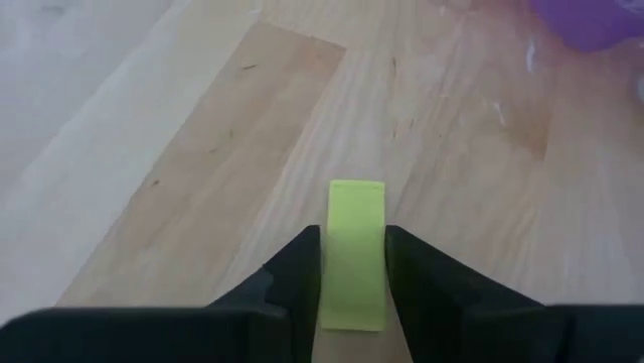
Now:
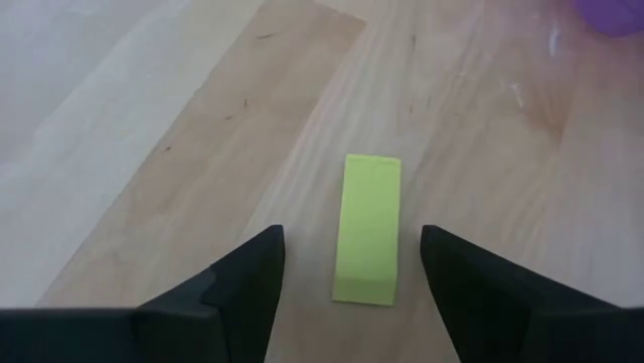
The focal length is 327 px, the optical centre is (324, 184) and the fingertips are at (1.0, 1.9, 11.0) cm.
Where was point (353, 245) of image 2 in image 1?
[339, 272]
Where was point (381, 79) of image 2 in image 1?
[364, 104]
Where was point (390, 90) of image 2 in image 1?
[373, 114]
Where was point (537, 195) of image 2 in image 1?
[523, 211]
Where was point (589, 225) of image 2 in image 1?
[575, 238]
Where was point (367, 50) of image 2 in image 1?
[349, 76]
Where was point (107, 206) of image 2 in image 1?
[94, 245]
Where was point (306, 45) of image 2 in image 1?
[289, 74]
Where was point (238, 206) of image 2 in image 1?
[226, 238]
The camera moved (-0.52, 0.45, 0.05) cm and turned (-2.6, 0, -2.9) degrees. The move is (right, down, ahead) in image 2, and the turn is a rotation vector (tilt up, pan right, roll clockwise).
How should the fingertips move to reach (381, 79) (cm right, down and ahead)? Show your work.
Same point in image 1: (364, 104)
Lens distortion: small
With the camera's turn undone = (364, 104) rotated by (2.6, 0, 2.9) degrees = (369, 90)
Shift in x = 369 - 381 = -12 px
Pixels from centre = 369 - 324 = 45 px
Depth = (focal length * move right - pixels from centre * move ahead) / shift = (327 * (-0.52) - 45 * 0.05) / (-12) = (-170.04 - 2.25) / (-12) = -172.29 / (-12) = 14.4 cm
Right of the camera = (x - centre x) * depth / focal length = (381 - 324) * 14.4 / 327 = 2.5 cm
Down from the camera = (y - centre y) * depth / focal length = (79 - 184) * 14.4 / 327 = -4.6 cm
Offset = (right, down, depth) - fingertips = (2.5, -4.6, 14.4) - (1.0, 1.9, 11.0) = (1.5, -6.5, 3.4) cm
Between the fingers? no
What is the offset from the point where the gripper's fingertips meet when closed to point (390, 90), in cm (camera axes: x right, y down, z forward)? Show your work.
Same point in image 1: (373, 114)
Lens distortion: small
With the camera's turn undone = (373, 114) rotated by (2.6, 0, 2.9) degrees = (377, 101)
Shift in x = 377 - 390 = -13 px
Pixels from centre = 377 - 324 = 53 px
Depth = (focal length * move right - pixels from centre * move ahead) / shift = (327 * (-0.52) - 53 * 0.05) / (-13) = (-170.04 - 2.65) / (-13) = -172.69 / (-13) = 13.3 cm
Right of the camera = (x - centre x) * depth / focal length = (390 - 324) * 13.3 / 327 = 2.7 cm
Down from the camera = (y - centre y) * depth / focal length = (90 - 184) * 13.3 / 327 = -3.8 cm
Offset = (right, down, depth) - fingertips = (2.7, -3.8, 13.3) - (1.0, 1.9, 11.0) = (1.7, -5.7, 2.3) cm
Between the fingers? no
